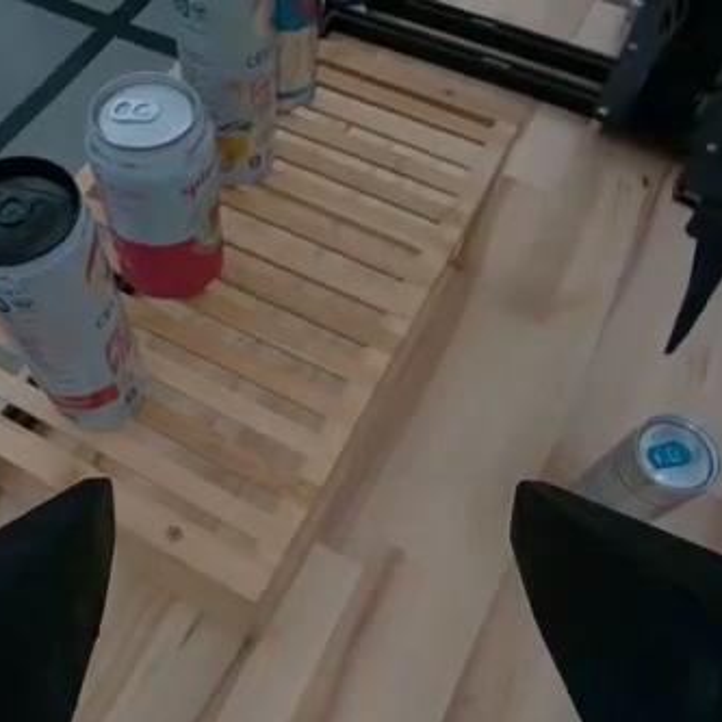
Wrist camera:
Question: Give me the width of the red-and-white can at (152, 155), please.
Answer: Approximately 6.2 centimetres.

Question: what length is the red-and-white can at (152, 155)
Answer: My estimate is 12.2 centimetres.

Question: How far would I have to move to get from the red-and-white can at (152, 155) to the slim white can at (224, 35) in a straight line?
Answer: About 9.2 centimetres, straight-line.

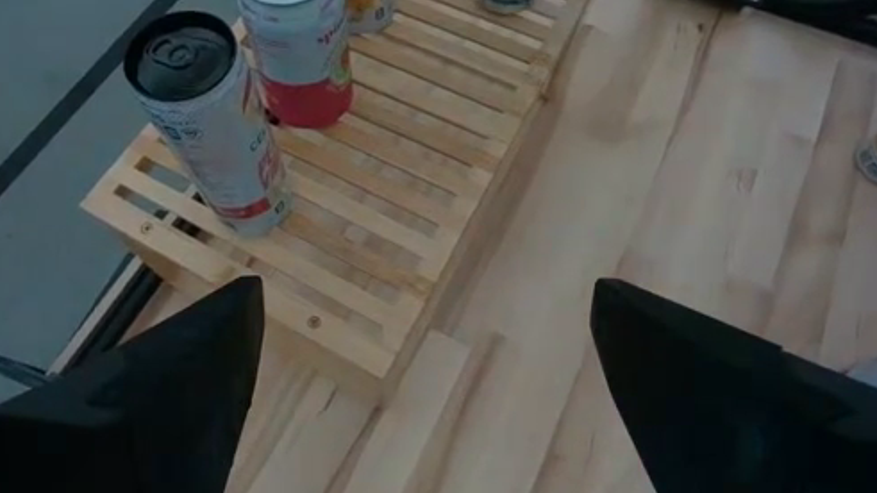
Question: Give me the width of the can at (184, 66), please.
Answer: Approximately 5.2 centimetres.

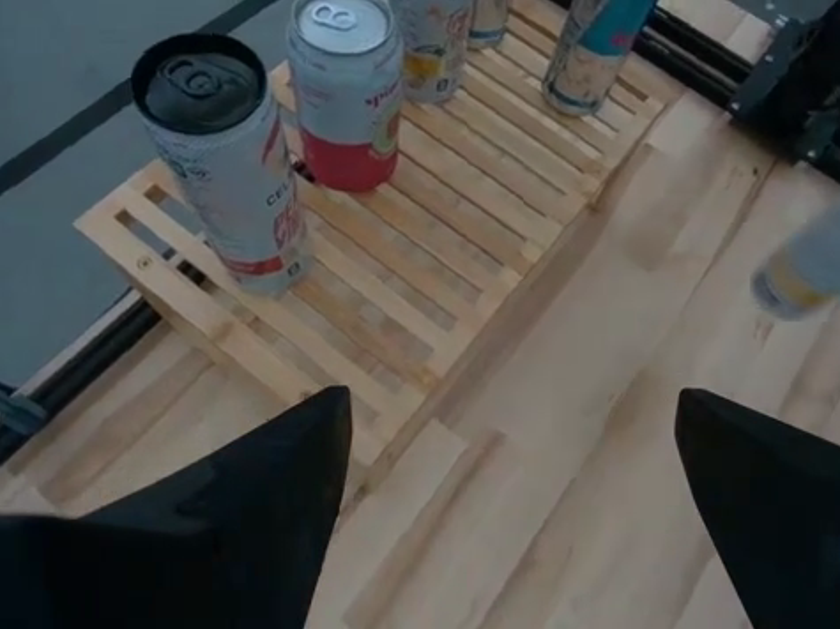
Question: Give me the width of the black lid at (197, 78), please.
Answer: Approximately 5.3 centimetres.

